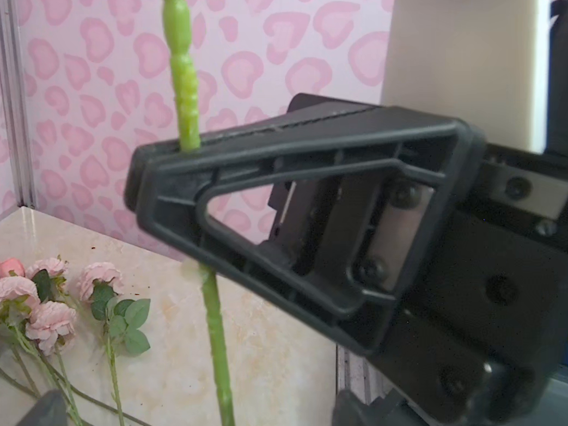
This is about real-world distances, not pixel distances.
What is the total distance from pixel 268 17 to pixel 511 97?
0.531 meters

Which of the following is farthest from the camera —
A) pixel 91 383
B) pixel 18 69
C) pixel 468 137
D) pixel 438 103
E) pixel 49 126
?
pixel 49 126

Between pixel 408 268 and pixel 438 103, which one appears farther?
pixel 438 103

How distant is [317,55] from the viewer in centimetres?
59.5

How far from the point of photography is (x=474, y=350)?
0.341ft

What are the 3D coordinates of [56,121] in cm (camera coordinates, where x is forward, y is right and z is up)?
(67.7, -47.8, 18.1)

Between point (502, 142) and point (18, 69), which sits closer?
point (502, 142)

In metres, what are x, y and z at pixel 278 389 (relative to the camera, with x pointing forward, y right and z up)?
(0.563, -0.015, -0.244)

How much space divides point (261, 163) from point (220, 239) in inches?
0.80

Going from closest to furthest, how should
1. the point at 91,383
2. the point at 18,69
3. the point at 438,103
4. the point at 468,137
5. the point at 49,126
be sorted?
the point at 468,137 → the point at 438,103 → the point at 91,383 → the point at 18,69 → the point at 49,126

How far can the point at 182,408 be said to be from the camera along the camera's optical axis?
0.487 meters

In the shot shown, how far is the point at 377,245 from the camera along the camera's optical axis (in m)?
0.112

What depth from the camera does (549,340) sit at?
103 millimetres

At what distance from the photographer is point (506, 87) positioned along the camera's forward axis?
11.6 centimetres

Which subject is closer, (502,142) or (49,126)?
(502,142)

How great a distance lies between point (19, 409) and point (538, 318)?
1.782ft

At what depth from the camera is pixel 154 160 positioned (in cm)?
7.6

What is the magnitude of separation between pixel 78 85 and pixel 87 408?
536 mm

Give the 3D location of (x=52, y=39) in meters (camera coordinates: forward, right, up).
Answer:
(0.601, -0.435, 0.308)

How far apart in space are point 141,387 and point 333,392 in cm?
28.5

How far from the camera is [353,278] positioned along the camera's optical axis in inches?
4.44

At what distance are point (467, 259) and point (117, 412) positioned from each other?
49.0 cm

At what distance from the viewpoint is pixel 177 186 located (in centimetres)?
7.9
